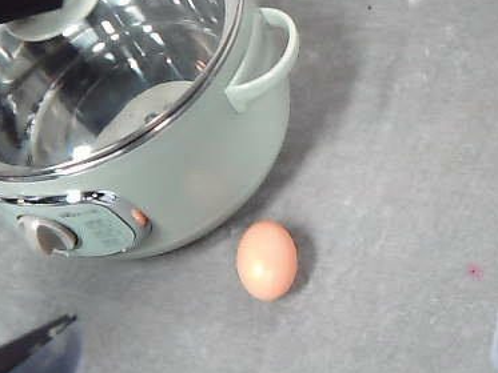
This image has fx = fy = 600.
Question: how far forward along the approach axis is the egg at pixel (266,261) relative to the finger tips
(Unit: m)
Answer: ~0.254 m

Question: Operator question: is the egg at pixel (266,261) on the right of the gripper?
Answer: no

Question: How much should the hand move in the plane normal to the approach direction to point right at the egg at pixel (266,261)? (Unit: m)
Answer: left by 0.023 m, down by 0.105 m

